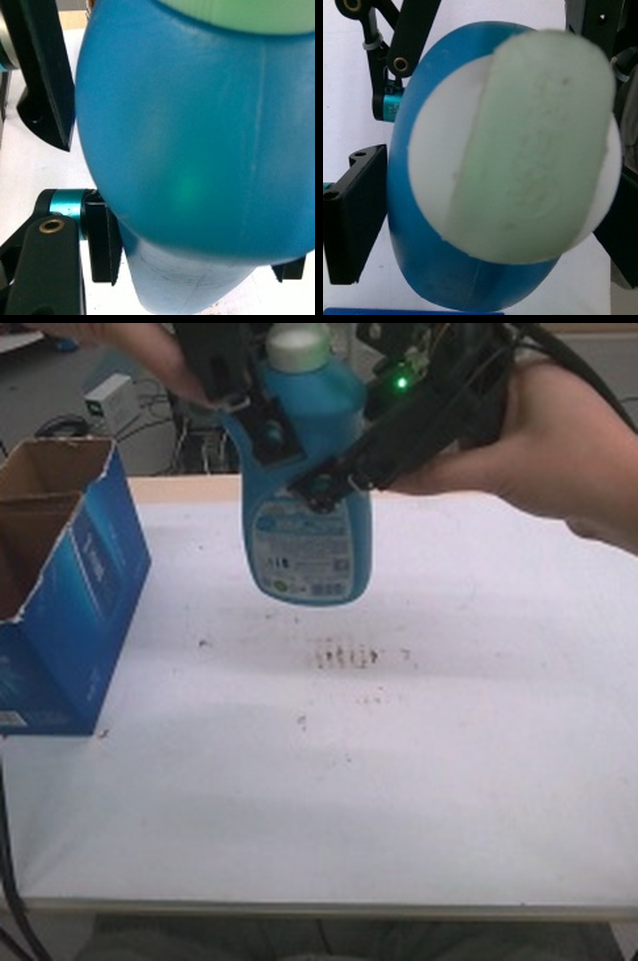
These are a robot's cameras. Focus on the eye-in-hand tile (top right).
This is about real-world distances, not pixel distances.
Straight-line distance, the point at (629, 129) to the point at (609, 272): 0.204 m.
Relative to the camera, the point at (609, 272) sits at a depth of 0.399 m.
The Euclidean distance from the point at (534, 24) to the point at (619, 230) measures 0.351 m.
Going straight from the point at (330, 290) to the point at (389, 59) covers 0.408 m.
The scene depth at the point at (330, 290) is 0.377 m.
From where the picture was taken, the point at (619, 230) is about 0.103 m away.
